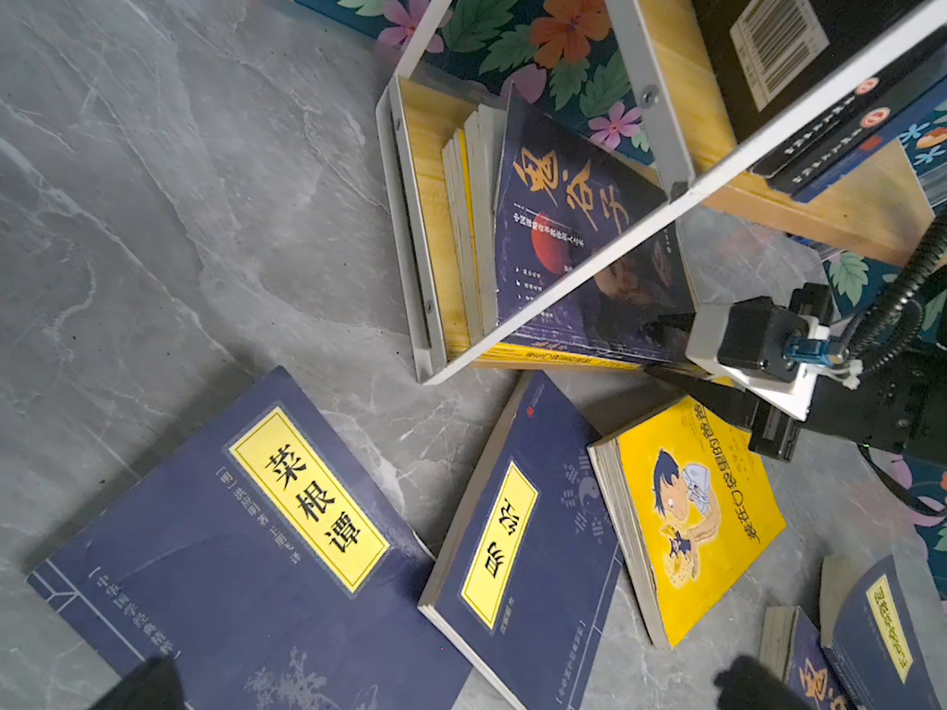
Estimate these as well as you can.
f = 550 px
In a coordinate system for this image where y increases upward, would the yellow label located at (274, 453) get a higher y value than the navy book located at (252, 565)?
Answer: yes
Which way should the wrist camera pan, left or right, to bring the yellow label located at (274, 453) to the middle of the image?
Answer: left
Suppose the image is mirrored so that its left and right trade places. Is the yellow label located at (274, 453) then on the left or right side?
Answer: right
